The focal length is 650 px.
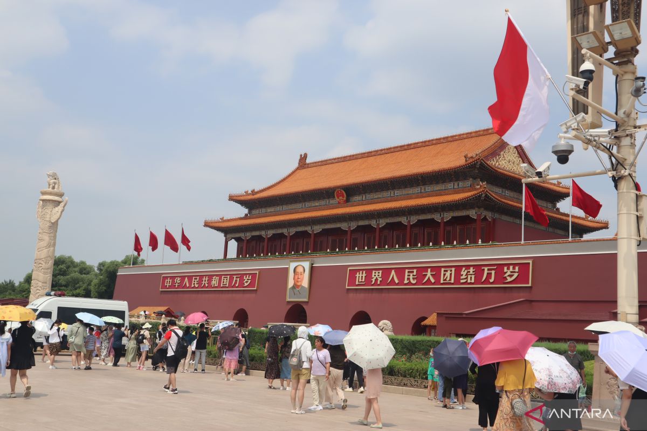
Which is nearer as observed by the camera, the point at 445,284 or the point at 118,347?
the point at 118,347

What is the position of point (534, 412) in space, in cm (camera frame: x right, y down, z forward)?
(240, 226, 743)

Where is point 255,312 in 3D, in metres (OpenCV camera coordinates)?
(-3.29, 4.71, 31.69)

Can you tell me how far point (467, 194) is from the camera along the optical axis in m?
25.2

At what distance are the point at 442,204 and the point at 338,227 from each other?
669 cm

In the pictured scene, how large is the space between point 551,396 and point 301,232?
89.5ft

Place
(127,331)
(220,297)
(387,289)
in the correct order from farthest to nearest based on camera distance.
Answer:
(220,297) > (387,289) > (127,331)

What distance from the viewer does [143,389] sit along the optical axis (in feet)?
41.7

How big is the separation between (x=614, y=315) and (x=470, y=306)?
6.41m

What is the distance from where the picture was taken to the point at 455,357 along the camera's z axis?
10961 mm

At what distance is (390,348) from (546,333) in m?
9.57

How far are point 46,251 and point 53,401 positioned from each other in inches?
822

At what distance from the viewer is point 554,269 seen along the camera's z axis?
67.5 ft

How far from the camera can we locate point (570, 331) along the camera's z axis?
17141mm

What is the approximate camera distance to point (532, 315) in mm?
18578

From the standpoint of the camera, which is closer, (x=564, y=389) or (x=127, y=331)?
(x=564, y=389)

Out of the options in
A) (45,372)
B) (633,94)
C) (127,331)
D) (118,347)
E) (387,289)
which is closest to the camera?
(633,94)

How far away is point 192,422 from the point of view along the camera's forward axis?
8711 millimetres

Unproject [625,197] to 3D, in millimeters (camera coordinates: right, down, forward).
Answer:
(4679, -280, 10102)

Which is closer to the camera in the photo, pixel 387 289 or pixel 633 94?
pixel 633 94

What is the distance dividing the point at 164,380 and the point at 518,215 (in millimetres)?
17528

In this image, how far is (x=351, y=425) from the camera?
9.44 metres

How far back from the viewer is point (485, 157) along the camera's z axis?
27438 millimetres
